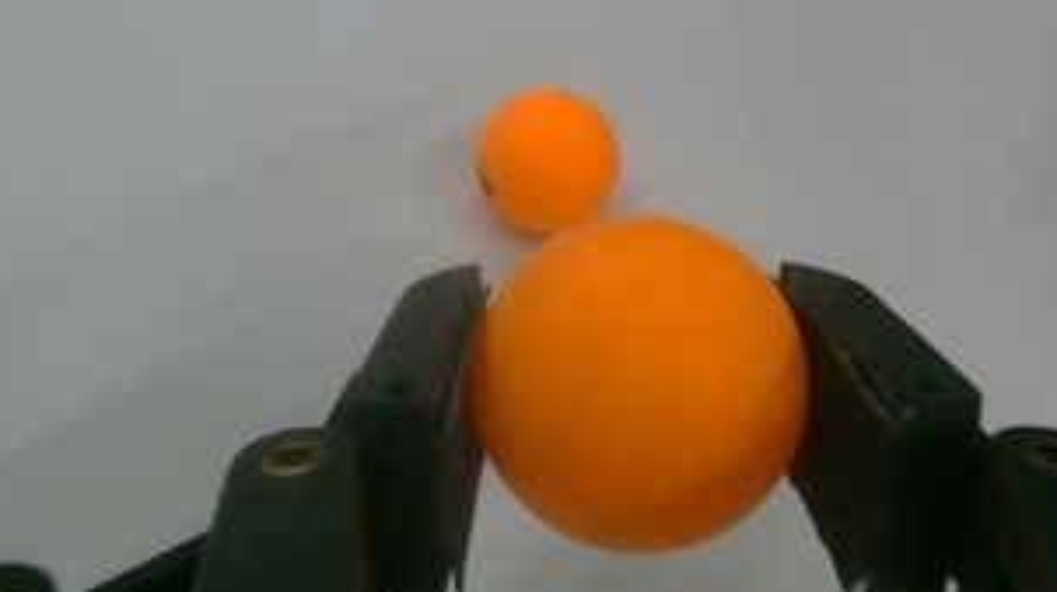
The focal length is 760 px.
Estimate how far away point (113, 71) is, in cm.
22.6
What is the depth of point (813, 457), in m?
0.080
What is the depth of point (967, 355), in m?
0.233
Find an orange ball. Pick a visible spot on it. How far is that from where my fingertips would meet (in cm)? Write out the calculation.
Where the fingertips would meet: pixel (621, 330), depth ≈ 11.4 cm
Orange ball: pixel (547, 145), depth ≈ 19.8 cm
Forward = object depth − fingertip depth = 19.8 − 11.4 = 8.4 cm
Right of the fingertips ≈ -1.2 cm
Down from the fingertips ≈ -4.3 cm
Straight-line distance = √(forward² + right² + down²) = √(8.4² + (-1.2)² + (-4.3)²) = 9.5 cm
